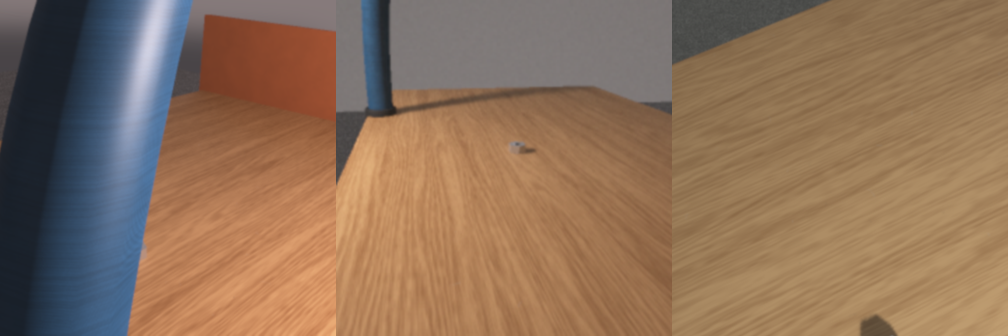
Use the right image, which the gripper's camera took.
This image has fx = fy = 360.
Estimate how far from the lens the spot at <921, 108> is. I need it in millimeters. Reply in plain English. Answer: The estimated depth of the spot at <921, 108> from the camera is 541 millimeters.
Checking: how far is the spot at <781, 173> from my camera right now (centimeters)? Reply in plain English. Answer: Seen from the camera, the spot at <781, 173> lies at a depth of 49.6 centimeters.
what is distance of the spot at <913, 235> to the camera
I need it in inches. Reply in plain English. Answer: Measured from the camera, the spot at <913, 235> is 17.6 inches away.
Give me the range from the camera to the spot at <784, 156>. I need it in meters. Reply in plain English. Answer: The z-distance from the camera to the spot at <784, 156> is 0.509 meters.
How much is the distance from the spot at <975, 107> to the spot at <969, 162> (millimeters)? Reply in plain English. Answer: The Euclidean distance from the spot at <975, 107> to the spot at <969, 162> measures 95 millimeters.
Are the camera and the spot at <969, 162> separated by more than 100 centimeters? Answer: no
